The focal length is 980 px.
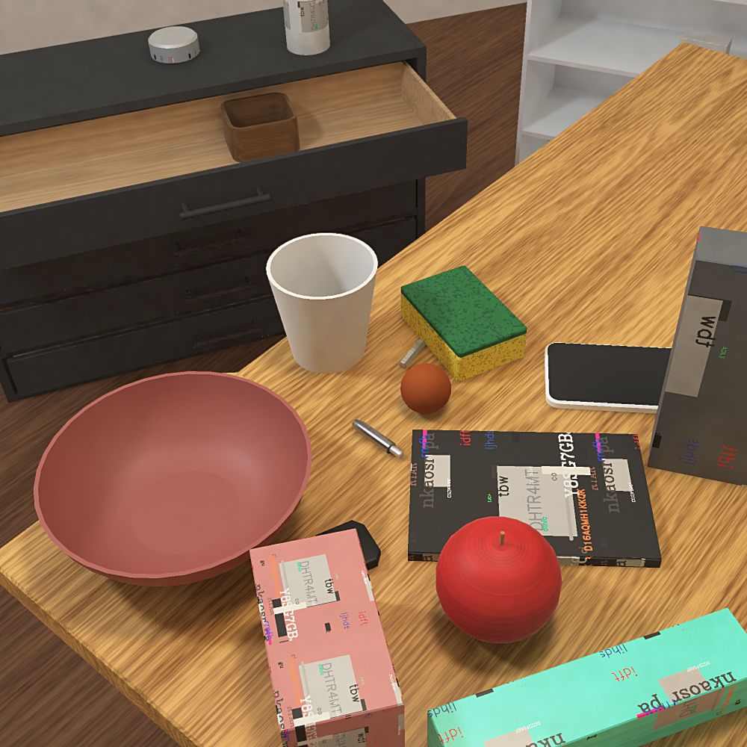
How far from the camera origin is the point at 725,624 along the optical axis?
23.10 inches

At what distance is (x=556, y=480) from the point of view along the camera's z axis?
28.03 inches

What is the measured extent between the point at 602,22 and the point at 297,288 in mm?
1405

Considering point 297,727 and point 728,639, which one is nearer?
point 297,727

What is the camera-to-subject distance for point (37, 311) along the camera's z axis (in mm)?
1784

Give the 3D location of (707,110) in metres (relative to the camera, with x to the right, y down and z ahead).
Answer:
(0.383, -0.302, 1.128)

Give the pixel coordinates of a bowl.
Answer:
[173, 477]

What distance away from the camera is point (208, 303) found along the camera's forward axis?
190.4 cm

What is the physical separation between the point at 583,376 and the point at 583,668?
286 mm

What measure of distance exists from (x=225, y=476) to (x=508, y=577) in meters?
0.245

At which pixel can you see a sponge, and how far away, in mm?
(463, 322), 810 mm

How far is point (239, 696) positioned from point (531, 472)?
0.261 m

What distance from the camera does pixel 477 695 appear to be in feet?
1.828

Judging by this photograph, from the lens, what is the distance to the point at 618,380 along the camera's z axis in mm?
789

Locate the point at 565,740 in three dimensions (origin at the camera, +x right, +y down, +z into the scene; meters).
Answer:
(0.105, 0.200, 0.536)

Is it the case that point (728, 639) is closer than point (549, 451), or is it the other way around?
point (728, 639)

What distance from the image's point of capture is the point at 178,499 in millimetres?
716

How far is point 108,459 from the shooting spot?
726 millimetres

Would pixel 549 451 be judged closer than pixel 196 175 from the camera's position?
Yes
